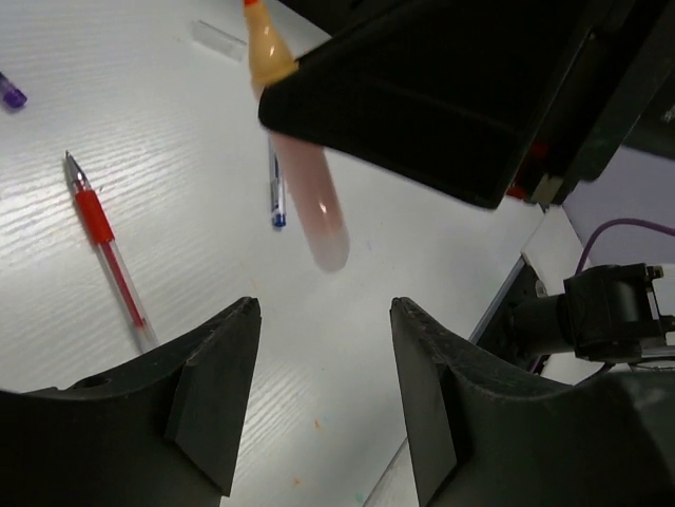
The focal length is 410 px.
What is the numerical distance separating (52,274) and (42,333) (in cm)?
3.0

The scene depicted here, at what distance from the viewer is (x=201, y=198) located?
0.271m

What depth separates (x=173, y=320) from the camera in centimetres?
24.0

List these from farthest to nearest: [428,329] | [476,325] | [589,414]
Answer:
[476,325], [428,329], [589,414]

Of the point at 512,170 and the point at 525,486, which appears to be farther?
the point at 512,170

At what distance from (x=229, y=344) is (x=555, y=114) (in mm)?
113

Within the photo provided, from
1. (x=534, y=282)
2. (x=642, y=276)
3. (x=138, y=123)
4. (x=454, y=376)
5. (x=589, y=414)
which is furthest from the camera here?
(x=534, y=282)

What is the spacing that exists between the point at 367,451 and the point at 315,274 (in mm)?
137

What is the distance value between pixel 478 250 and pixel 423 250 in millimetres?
101

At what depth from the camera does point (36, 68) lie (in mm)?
228

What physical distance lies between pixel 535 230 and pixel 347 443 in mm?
433

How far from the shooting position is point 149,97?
10.46 inches

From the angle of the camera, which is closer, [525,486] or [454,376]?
[525,486]

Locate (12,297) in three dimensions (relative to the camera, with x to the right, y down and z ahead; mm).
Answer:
(-157, 18, 195)

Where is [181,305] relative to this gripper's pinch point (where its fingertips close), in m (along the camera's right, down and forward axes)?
(-0.089, 0.011, 0.096)

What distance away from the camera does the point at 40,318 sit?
0.656 ft

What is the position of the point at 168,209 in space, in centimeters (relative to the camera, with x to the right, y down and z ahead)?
(-10.7, -3.1, 25.5)

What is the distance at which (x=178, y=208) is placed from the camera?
0.260 meters

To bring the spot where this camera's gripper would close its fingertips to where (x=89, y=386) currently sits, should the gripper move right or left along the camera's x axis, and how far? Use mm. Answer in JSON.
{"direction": "left", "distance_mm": 37}

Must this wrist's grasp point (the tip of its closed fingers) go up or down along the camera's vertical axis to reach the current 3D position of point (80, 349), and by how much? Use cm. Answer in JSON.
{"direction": "down", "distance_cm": 2.9}

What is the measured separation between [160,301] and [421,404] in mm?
189

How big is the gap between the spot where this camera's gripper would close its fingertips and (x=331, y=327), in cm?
16.6

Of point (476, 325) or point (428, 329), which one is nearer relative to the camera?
point (428, 329)

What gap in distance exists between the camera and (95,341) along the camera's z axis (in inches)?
8.35

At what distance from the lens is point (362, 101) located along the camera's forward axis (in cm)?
12.4

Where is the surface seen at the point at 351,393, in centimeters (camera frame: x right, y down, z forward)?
(0.8, 10.0, 30.8)

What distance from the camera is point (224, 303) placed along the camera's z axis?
26.3 cm
